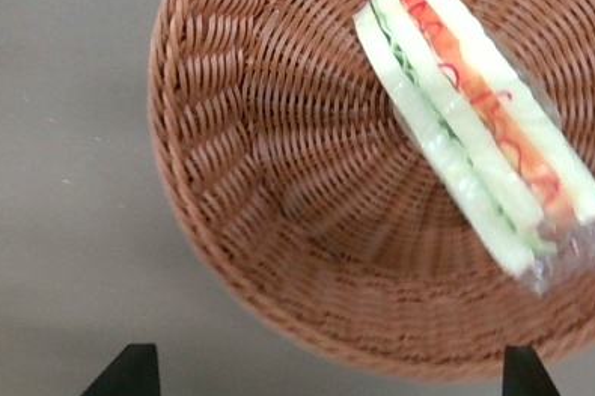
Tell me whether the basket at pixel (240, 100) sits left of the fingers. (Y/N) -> Y
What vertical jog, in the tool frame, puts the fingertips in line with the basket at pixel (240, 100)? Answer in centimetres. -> 6.2 centimetres up
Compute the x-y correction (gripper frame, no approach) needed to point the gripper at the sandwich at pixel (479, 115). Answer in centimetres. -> 5.4 centimetres to the right; 6.0 centimetres up
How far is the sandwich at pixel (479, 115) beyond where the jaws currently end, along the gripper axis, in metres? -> 0.086 metres
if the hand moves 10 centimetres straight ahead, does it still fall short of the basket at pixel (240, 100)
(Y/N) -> Y
